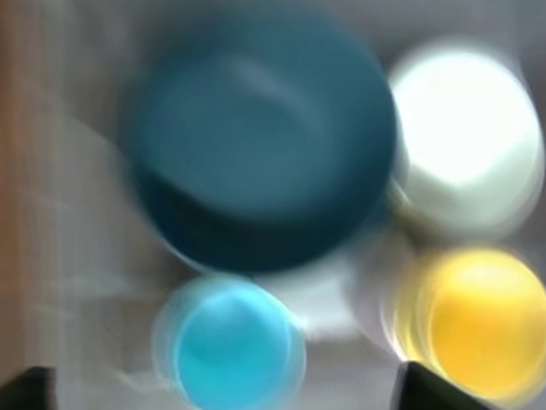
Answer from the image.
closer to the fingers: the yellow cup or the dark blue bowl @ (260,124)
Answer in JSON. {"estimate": "yellow cup"}
